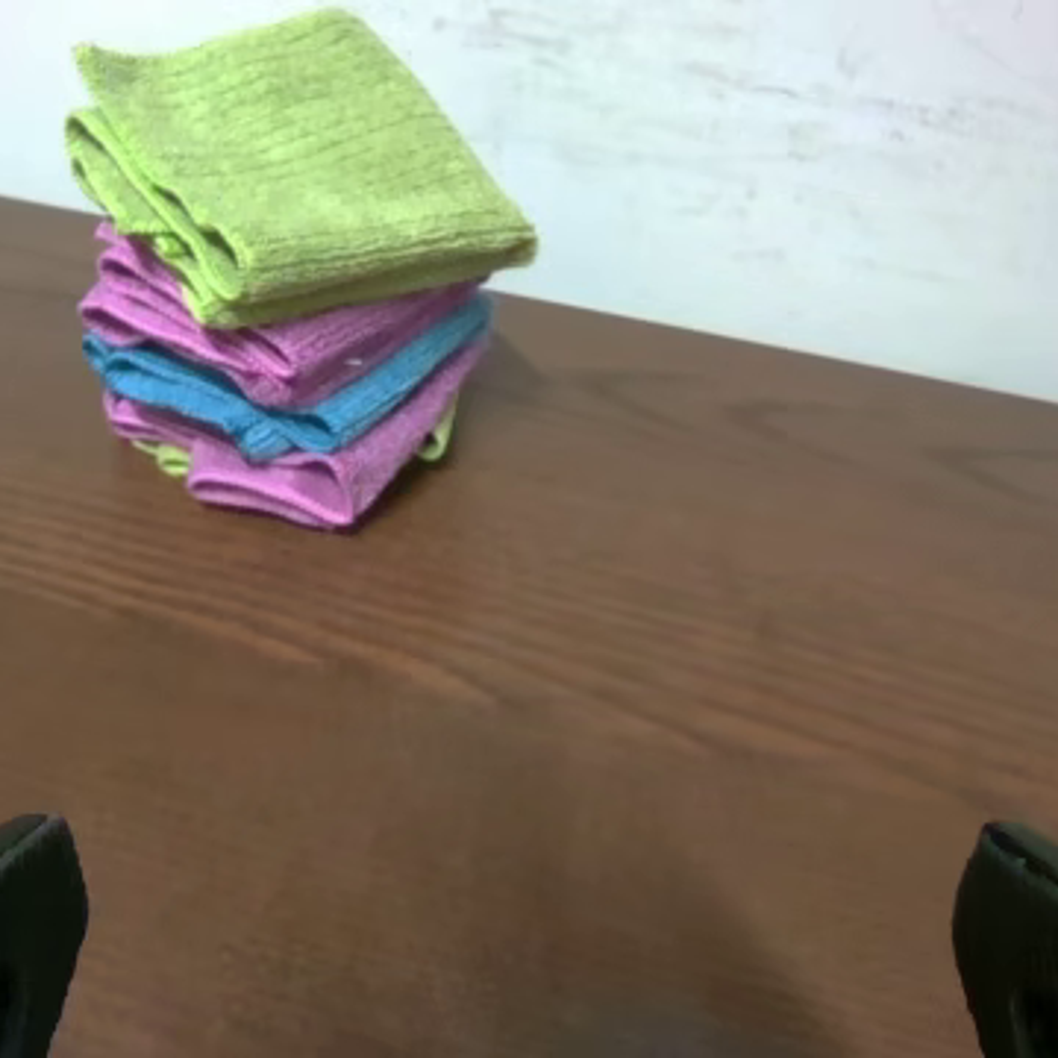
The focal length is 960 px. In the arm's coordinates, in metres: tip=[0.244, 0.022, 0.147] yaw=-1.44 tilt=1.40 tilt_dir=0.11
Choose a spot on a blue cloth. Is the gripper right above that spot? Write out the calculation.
Blue cloth: pixel (148, 377)
Spot straight below the gripper: below the picture
Offset right in the picture ~ -0.129 m
Offset up in the picture ~ 0.274 m
Picture right, in the arm's axes = (cos(yaw), sin(yaw)) = (cos(-1.44), sin(-1.44)) = (0.130, -0.991)
Picture up, in the arm's axes = (-sin(yaw), cos(yaw)) = (0.991, 0.130)
Move = offset right * picture right + offset up * picture up = -0.129 * (0.130, -0.991) + 0.274 * (0.991, 0.130) = (0.255, 0.163) m
New position = tip + move = (0.244, 0.022) + (0.255, 0.163) = (0.499, 0.185) m
Length of the move = sqrt(0.255**2 + 0.163**2) = 0.303 m
Lined up (within 0.02 m)? 0.303 >= 0.02, so no
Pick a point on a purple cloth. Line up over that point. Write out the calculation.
Purple cloth: pixel (312, 486)
Spot straight below the gripper: below the picture
Offset right in the picture ~ -0.062 m
Offset up in the picture ~ 0.257 m
Picture right, in the arm's axes = (cos(yaw), sin(yaw)) = (cos(-1.44), sin(-1.44)) = (0.130, -0.991)
Picture up, in the arm's axes = (-sin(yaw), cos(yaw)) = (0.991, 0.130)
Move = offset right * picture right + offset up * picture up = -0.062 * (0.130, -0.991) + 0.257 * (0.991, 0.130) = (0.247, 0.095) m
New position = tip + move = (0.244, 0.022) + (0.247, 0.095) = (0.491, 0.117) m
Length of the move = sqrt(0.247**2 + 0.095**2) = 0.265 m
Already lined up (within 0.02 m)? 0.265 >= 0.02, so no
